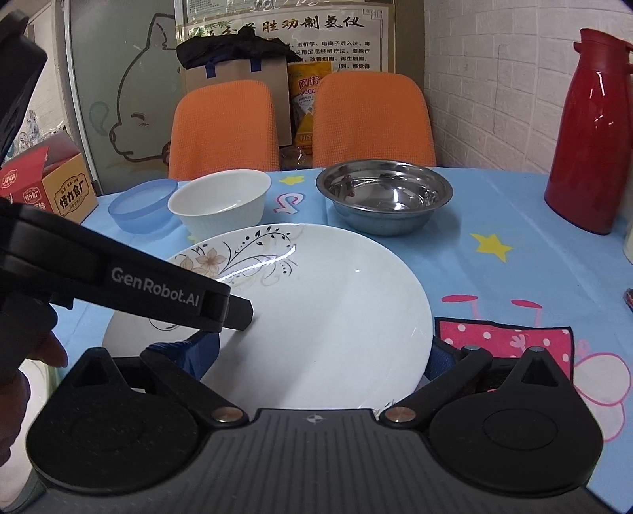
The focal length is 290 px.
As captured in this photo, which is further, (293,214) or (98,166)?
(98,166)

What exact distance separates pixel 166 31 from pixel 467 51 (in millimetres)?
1277

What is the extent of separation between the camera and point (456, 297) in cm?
21.7

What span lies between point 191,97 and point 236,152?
0.251 metres

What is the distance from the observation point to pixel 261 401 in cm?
12.3

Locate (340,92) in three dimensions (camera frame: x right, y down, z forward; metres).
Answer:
(0.072, -0.483, 0.774)

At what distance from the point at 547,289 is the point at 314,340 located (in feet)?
0.733

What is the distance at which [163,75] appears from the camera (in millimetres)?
1086

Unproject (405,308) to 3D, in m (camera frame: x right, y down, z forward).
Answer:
(0.042, 0.025, 0.135)

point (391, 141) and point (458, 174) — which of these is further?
point (391, 141)

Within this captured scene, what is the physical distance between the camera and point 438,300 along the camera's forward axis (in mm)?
217

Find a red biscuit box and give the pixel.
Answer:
[43,182]

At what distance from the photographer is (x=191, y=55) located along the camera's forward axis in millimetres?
883

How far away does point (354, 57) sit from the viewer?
1058 mm

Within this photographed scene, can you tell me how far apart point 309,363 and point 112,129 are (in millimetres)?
1715

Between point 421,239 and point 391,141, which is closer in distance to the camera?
point 421,239

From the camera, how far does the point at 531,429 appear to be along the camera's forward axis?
0.041 meters

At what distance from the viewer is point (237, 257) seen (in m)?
0.195
